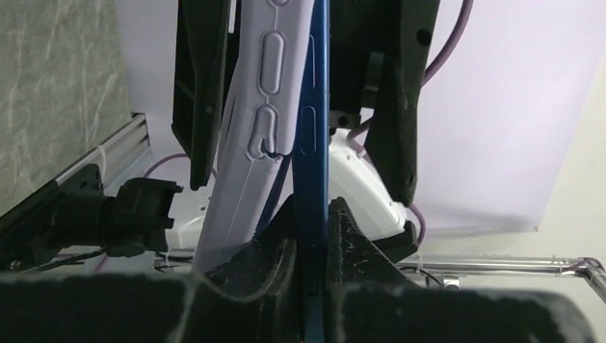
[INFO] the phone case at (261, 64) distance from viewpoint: 8.4 cm
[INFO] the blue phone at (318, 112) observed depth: 9.5 cm
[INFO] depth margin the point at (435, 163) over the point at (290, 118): 76.2 cm
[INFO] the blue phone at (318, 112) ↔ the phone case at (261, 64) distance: 1.8 cm
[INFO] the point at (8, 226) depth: 45.9 cm
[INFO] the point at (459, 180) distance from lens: 87.5 cm
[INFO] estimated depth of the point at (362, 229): 47.0 cm
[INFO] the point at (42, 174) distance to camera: 51.4 cm
